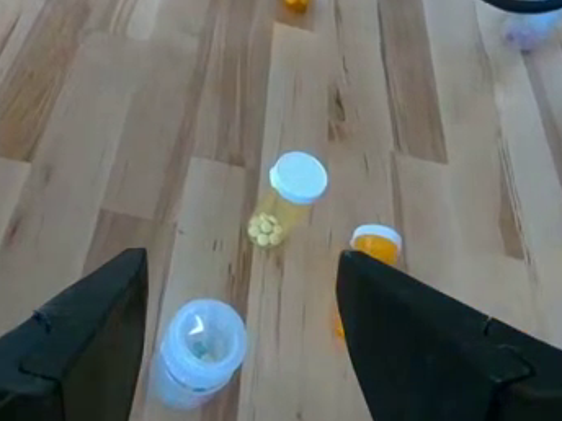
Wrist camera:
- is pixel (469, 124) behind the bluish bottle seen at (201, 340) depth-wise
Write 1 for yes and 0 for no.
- 1
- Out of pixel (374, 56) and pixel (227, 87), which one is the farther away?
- pixel (374, 56)
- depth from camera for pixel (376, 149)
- roughly 37.2 centimetres
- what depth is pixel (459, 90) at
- roughly 43.2 centimetres
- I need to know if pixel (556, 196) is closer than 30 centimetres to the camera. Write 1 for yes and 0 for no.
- 0
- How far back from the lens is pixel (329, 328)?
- roughly 29.6 centimetres
